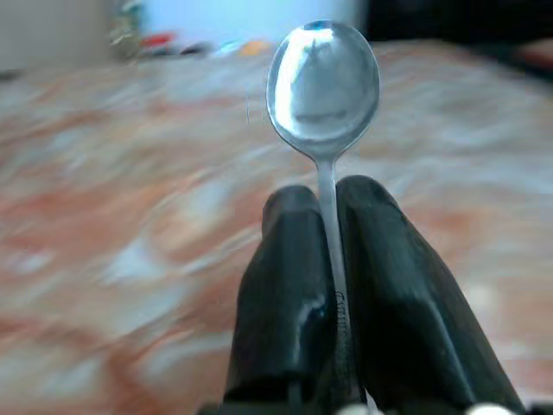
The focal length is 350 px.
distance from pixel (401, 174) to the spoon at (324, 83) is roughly 8.1 in
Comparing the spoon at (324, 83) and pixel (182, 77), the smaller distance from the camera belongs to the spoon at (324, 83).
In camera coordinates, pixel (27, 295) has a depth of 8.0 in.
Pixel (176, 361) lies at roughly 6.5 in from the camera.
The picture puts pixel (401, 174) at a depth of 12.0 in.
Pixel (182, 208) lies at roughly 10.6 in from the camera.
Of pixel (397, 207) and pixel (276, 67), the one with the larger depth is pixel (276, 67).
